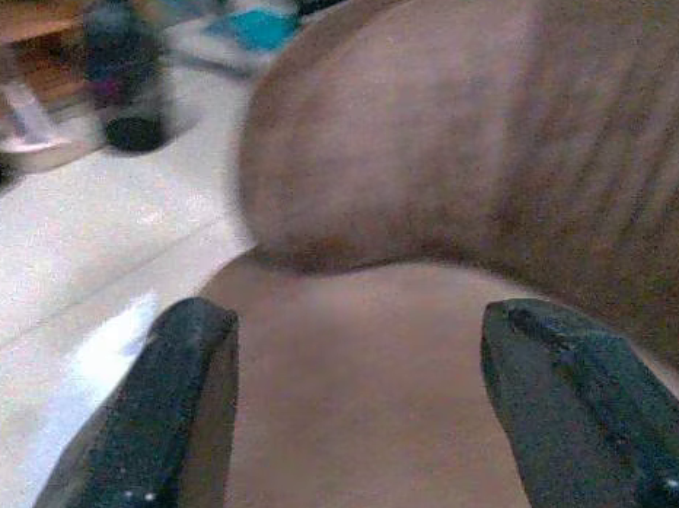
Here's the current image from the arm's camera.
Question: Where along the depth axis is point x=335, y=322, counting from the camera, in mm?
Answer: ~645 mm

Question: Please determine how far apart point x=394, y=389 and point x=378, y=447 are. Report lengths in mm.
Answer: ~68 mm

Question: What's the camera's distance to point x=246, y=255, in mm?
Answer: ~756 mm

